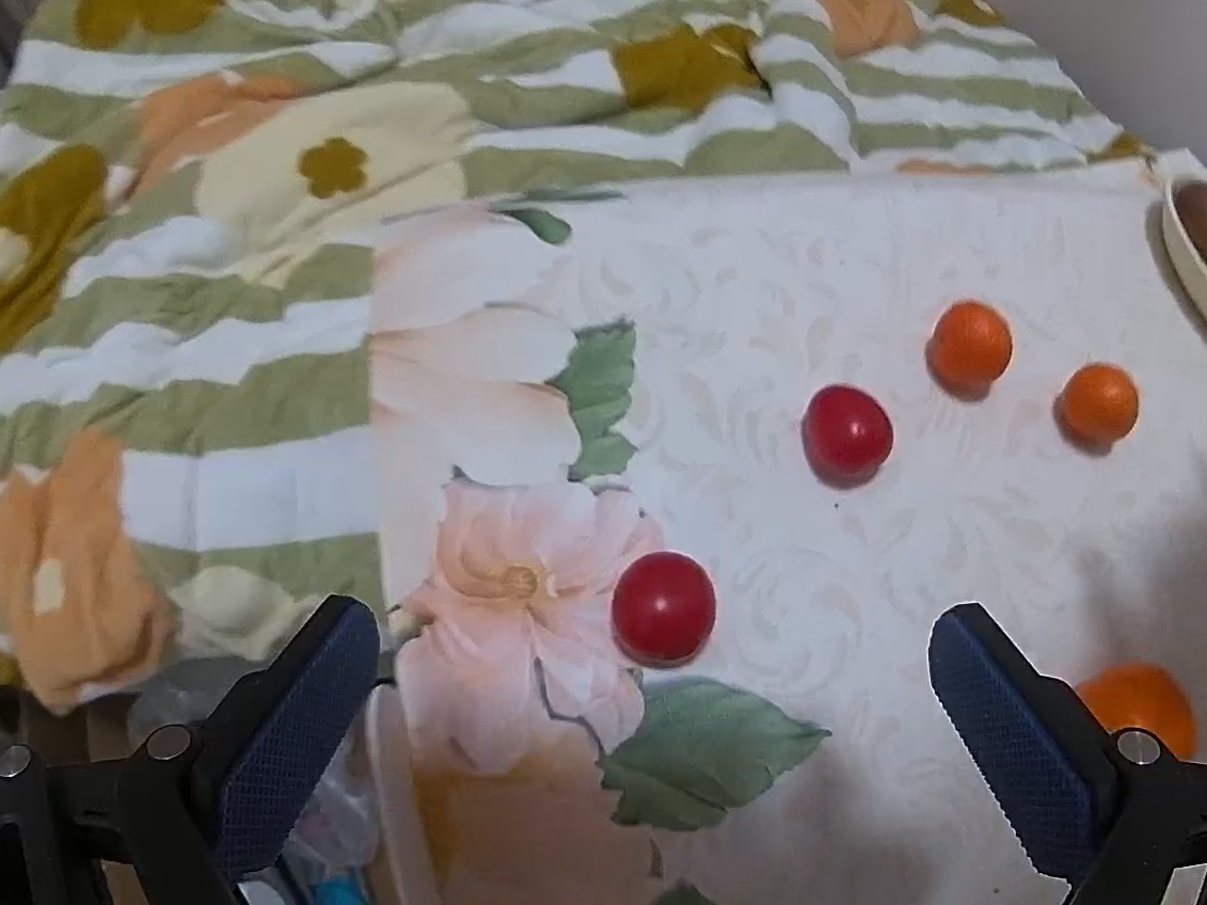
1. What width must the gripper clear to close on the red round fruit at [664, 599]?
3.0 cm.
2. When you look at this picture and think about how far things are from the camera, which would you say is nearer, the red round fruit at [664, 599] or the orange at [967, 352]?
The red round fruit.
